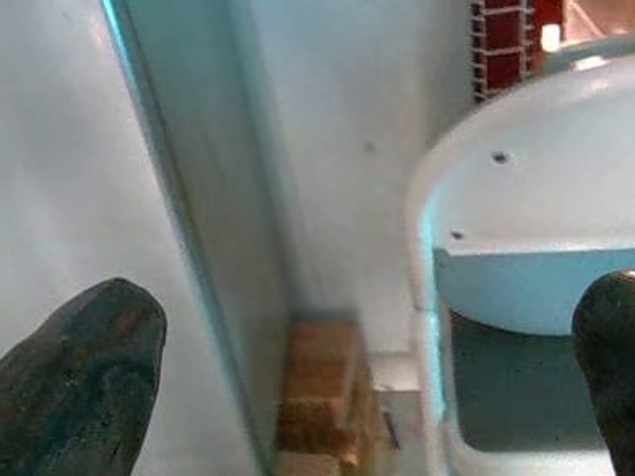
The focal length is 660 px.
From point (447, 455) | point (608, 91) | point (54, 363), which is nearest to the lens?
point (54, 363)

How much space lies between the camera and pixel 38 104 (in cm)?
52.9

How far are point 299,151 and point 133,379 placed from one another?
34.45 inches

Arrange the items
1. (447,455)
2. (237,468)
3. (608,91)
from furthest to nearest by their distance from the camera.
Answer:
(237,468) → (447,455) → (608,91)

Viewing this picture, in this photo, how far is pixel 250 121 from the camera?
92.6 cm

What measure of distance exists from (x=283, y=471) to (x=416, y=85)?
543 mm

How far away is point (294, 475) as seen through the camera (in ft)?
2.673

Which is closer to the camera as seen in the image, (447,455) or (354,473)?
(447,455)

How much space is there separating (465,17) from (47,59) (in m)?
0.541

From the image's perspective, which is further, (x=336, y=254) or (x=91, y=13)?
(x=336, y=254)

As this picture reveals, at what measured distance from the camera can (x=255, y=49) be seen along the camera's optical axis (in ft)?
2.939

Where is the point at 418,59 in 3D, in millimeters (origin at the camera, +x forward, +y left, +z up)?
(878, -132, 235)

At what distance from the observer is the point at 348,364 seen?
3.075 ft

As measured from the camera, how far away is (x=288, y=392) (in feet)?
2.999

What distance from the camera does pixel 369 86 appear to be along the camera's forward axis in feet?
2.952

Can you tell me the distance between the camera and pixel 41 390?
6.8cm

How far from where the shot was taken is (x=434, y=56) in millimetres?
873

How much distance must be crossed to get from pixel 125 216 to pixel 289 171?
0.422 m

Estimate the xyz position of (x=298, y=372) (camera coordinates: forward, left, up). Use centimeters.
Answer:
(94.5, 3.0, -19.9)

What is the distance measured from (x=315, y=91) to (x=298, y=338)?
374 millimetres

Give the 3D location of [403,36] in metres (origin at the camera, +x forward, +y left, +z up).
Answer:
(0.868, -0.111, 0.262)

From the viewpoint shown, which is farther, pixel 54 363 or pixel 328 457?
pixel 328 457
